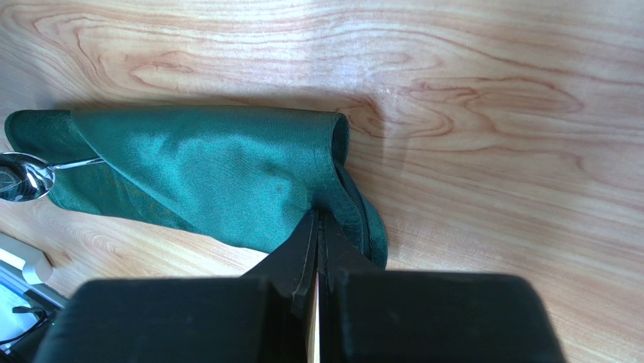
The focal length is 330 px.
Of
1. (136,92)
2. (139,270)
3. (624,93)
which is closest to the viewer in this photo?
(624,93)

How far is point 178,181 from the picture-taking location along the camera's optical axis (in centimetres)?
18.2

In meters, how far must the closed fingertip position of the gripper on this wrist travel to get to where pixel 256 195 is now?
0.035

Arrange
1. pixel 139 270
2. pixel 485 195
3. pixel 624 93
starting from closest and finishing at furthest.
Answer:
pixel 624 93 → pixel 485 195 → pixel 139 270

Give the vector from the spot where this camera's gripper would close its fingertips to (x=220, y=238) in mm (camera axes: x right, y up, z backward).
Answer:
(-58, -18, -45)

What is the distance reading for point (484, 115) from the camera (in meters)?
0.112

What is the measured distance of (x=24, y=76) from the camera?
0.237 metres

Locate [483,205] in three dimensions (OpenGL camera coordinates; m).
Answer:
(0.065, -0.010, -0.128)

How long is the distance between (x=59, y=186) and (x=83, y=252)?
0.414ft

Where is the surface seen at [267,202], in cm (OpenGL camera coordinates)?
(-2.5, -1.1, -16.3)

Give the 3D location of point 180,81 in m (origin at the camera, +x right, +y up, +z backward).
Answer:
(-0.072, 0.052, -0.169)

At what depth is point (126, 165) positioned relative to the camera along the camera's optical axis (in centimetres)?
19.2

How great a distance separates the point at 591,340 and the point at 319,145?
138 mm

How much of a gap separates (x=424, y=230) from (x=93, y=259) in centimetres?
36.4

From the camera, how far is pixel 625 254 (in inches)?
4.44

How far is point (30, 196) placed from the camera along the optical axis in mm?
229

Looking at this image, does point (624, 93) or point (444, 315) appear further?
point (624, 93)

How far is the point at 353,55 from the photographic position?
12.3 centimetres

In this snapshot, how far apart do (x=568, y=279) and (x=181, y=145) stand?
182mm

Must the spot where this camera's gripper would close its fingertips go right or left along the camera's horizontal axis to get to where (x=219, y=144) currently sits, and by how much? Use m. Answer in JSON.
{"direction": "left", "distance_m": 0.047}

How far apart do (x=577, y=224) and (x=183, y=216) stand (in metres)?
0.195

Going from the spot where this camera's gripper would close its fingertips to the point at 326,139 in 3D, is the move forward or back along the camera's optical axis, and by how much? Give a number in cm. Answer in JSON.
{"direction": "back", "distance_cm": 2.1}

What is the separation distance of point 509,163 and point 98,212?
0.285 meters

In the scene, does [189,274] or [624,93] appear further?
[189,274]

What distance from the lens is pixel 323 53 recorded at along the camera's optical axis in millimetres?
128

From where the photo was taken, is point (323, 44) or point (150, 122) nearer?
point (323, 44)

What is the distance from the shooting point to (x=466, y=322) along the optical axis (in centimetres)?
3.1
